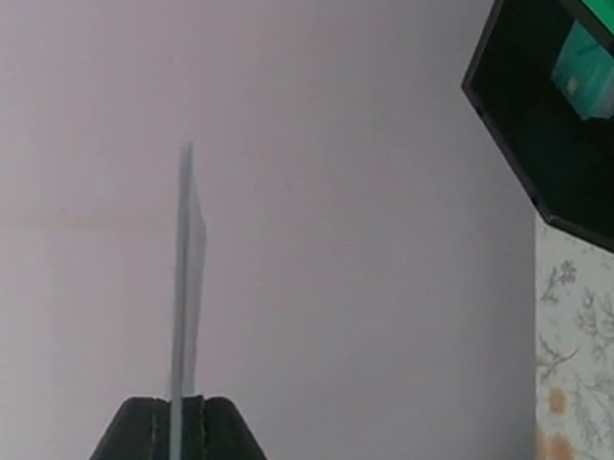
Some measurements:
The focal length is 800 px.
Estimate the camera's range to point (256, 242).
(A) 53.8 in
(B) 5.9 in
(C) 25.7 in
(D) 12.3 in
C
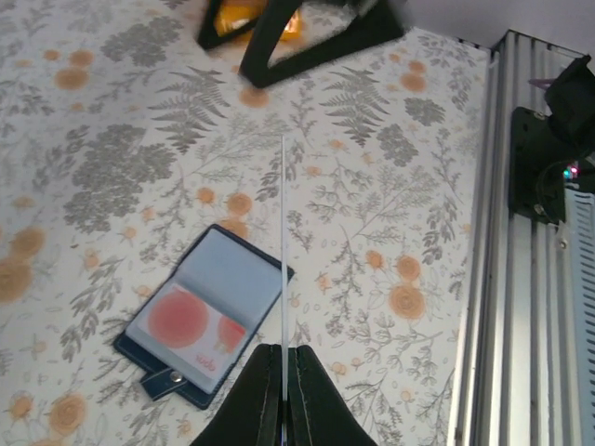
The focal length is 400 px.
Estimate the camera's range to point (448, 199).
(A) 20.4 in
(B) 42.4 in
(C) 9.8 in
A
